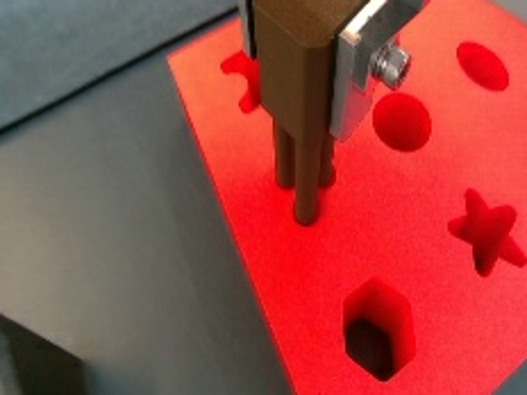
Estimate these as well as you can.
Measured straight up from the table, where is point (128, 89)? 0.0cm
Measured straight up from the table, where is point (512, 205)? 5.0cm
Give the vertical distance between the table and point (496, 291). 5.0cm
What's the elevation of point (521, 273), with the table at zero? 5.0cm
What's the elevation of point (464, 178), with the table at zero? 5.0cm
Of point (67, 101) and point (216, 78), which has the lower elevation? point (67, 101)
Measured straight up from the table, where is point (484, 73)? 3.7cm
